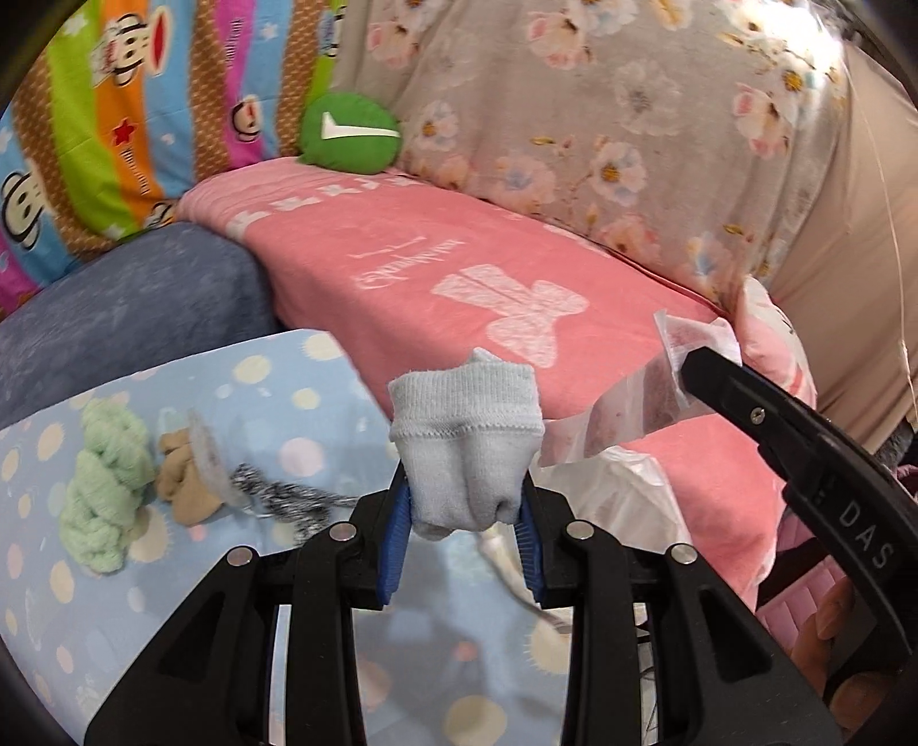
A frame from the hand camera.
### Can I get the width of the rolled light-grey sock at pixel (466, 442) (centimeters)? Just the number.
4.4

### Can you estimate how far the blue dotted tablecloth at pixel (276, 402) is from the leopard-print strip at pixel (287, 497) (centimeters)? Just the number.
13.4

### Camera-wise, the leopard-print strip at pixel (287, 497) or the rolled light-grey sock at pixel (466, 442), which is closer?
rolled light-grey sock

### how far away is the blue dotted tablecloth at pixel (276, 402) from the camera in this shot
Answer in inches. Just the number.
14.3

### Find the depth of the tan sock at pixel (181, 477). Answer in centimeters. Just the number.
23.5

